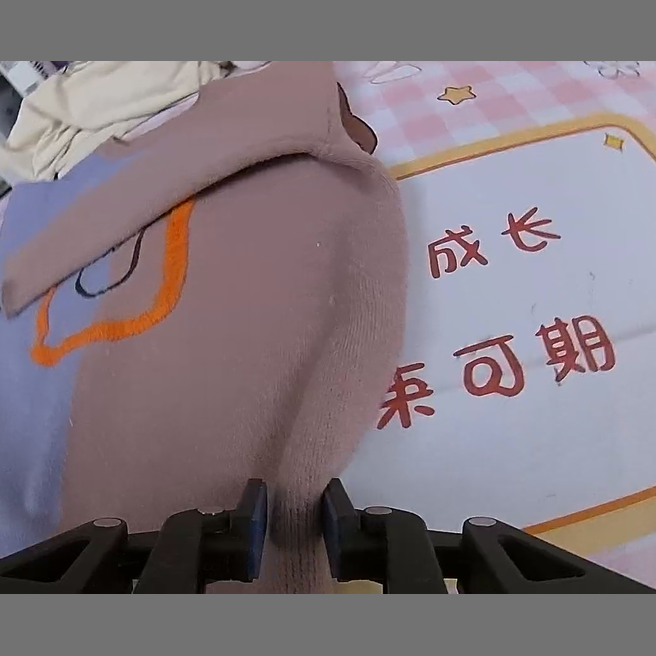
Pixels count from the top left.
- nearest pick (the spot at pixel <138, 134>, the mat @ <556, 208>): The mat @ <556, 208>
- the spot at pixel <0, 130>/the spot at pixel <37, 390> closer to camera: The spot at pixel <37, 390>
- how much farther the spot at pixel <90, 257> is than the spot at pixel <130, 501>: 14.0 centimetres
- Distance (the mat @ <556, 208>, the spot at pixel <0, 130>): 75.4 centimetres
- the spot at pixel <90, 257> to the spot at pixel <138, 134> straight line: 21.9 centimetres
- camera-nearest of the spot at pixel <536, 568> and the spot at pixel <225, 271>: The spot at pixel <536, 568>
